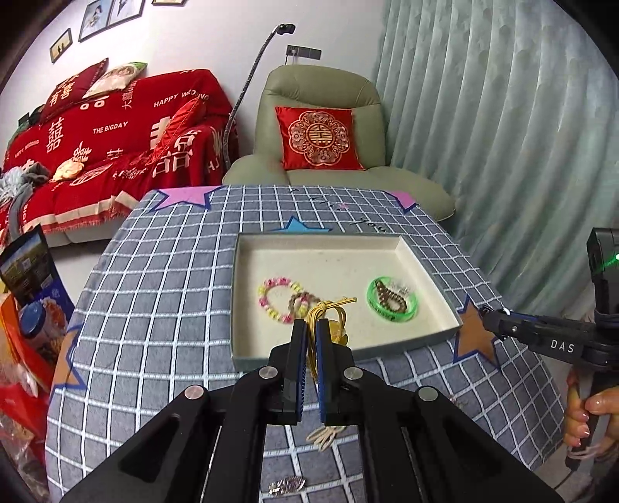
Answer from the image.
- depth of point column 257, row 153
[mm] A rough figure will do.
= 1172
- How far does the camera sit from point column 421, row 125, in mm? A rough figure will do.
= 1069
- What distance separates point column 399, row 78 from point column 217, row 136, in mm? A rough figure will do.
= 1166
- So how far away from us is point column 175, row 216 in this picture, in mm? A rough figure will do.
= 434
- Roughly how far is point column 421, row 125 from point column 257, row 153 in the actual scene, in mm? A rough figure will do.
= 926
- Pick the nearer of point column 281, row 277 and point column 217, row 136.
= point column 281, row 277
